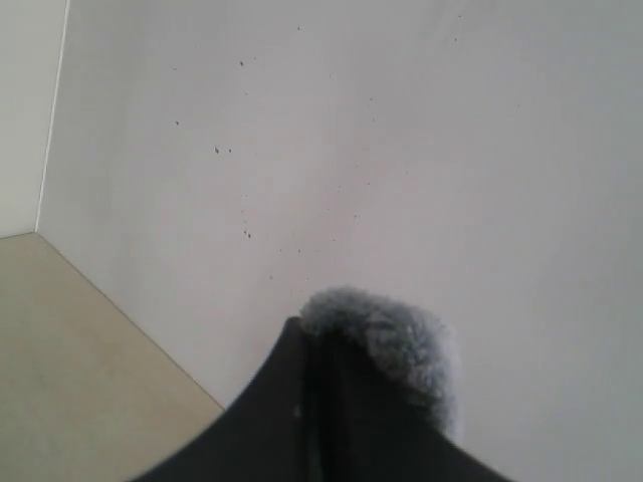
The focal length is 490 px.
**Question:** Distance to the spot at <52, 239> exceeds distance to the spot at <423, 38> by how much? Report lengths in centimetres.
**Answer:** Approximately 56.7 cm.

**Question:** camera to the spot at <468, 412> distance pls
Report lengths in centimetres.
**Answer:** Approximately 59.2 cm.

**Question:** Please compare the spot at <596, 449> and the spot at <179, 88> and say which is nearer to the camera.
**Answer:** The spot at <596, 449>, I think.

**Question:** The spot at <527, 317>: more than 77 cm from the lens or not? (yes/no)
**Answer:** no

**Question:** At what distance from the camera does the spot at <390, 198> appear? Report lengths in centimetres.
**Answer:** The spot at <390, 198> sits about 60.0 cm away.

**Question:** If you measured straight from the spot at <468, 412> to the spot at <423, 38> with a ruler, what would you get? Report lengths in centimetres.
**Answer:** roughly 43.4 cm

